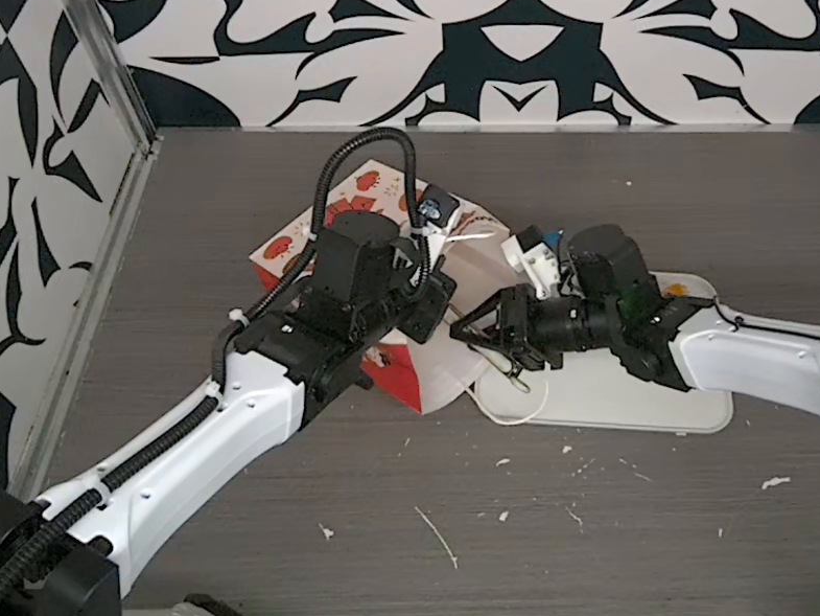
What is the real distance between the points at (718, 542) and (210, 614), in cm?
51.1
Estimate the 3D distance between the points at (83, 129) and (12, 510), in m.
0.791
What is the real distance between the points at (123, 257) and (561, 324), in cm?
67.5
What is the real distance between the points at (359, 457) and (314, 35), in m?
0.593
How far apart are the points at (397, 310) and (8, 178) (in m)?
0.559
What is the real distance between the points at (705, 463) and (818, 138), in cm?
59.3
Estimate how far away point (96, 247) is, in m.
1.154
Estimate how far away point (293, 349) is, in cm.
59.2
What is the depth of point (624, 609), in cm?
80.1
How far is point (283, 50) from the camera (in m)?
1.150
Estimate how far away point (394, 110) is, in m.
1.249
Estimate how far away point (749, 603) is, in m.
0.802
